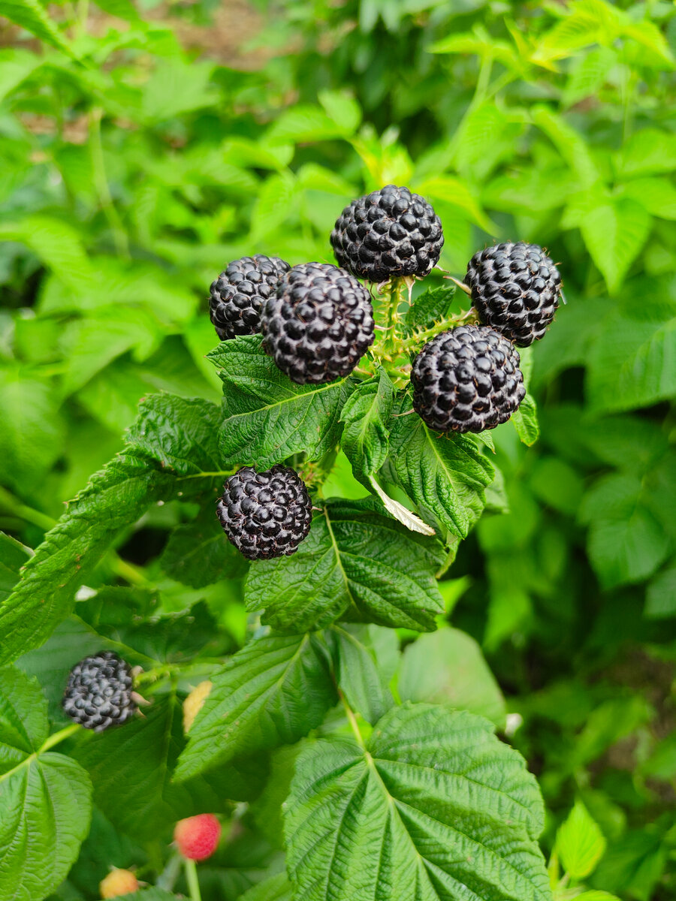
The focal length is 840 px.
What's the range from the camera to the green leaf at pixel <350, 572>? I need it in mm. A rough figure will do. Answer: 120
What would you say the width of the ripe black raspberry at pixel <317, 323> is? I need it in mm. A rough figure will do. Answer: 14
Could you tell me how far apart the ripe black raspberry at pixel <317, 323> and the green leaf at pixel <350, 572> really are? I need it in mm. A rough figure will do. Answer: 41
